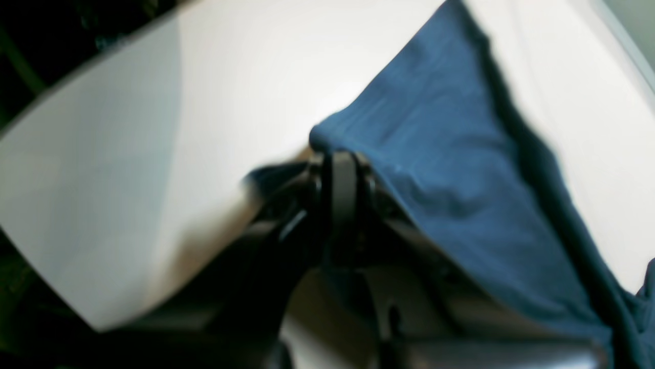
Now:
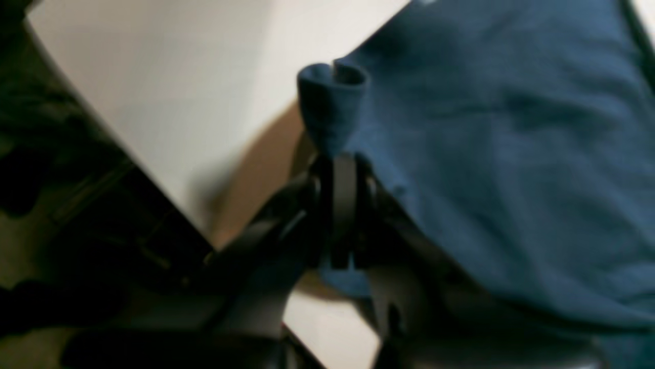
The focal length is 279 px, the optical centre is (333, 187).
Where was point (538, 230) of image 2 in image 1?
hidden
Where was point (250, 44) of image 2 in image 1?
[161, 175]
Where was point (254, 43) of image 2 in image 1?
[164, 173]
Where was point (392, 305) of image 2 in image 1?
on the gripper
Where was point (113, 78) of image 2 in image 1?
[38, 221]
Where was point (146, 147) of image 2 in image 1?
[69, 278]
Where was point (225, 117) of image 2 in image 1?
[141, 241]
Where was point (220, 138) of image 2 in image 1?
[136, 260]
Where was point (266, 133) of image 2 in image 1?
[177, 250]
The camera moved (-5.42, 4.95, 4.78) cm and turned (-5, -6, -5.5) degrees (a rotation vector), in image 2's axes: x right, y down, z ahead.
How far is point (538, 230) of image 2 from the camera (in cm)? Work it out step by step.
Match in image 1: hidden, so can't triangulate
Depth ~ 18.5 cm
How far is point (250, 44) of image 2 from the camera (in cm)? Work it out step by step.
Match in image 1: (161, 175)
Lens distortion: small
With the camera's turn undone = (161, 175) rotated by (5, 6, 5.5) degrees = (200, 137)
Disparity in y = 137 - 44 = 93 px
Pixels from centre = 137 - 187 = -50 px
Depth = (focal length * move down - pixels from centre * move ahead) / disparity = (279 * 4.95 - (-50) * 4.78) / 93 = (1381.05 - (-239)) / 93 = 1620.05 / 93 = 17.4 cm
